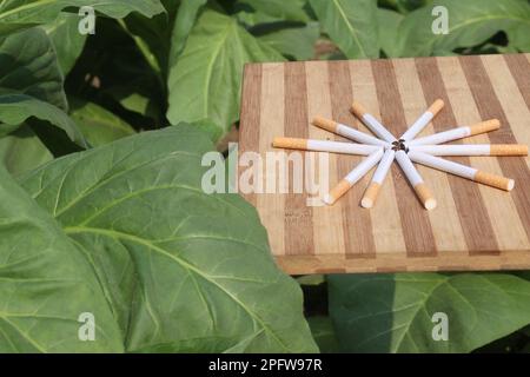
### Please report the distance between the lens and the orange cigarette filter seen at <495, 180>. Roughly is fine. Reply in plain English.
87 cm from the camera.

### which one closer to camera, the spot at pixel <316, 284> or the spot at pixel <166, 288>? Reply in plain English.
The spot at pixel <166, 288>, by the look of it.

### The spot at pixel <396, 211> nearer to the lens than the spot at pixel <346, 45>?
yes

### Camera-to-green leaf seen at <172, 247> range? Roughly is fine. Reply in plain English.
82 cm from the camera.

### What is the distance between the orange cigarette filter seen at <495, 180> and the green leaf seen at <172, 247>, measured point to point? Roughly is fine. Reply in plain English.
22 cm or so.

